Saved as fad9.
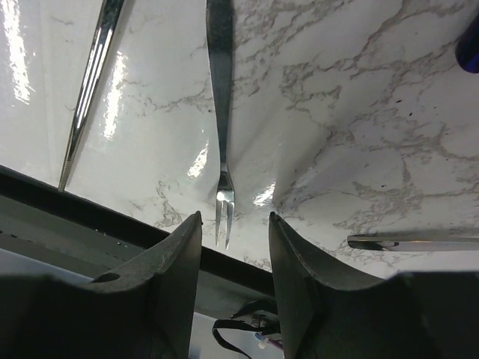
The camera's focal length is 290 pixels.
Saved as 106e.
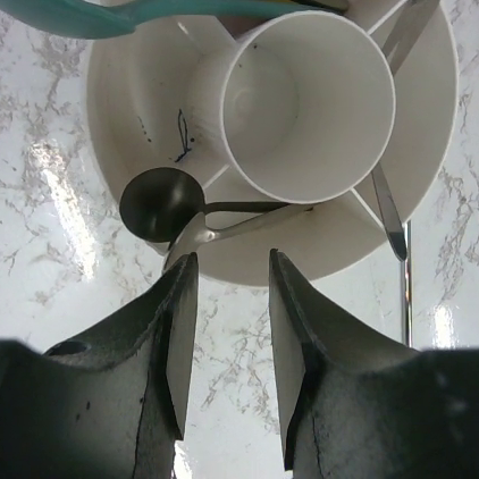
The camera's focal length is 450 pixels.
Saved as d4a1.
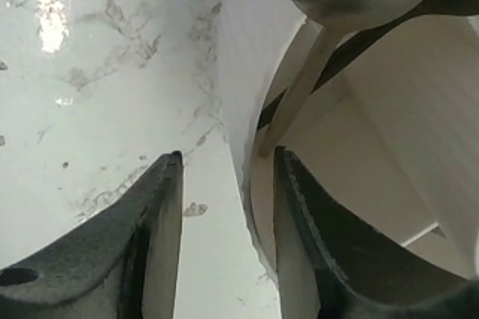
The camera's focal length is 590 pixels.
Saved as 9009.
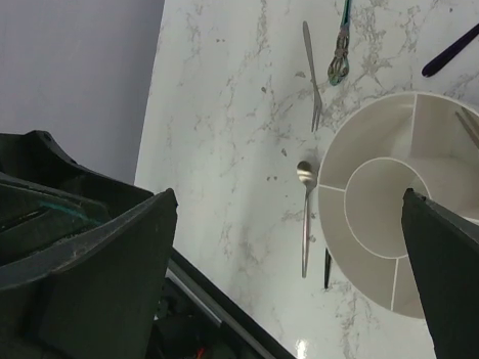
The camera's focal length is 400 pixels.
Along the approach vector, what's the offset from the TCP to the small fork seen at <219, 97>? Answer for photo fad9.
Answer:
0.8 cm.
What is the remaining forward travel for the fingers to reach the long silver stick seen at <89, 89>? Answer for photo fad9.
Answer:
Roughly 1.7 cm ahead of the tips.
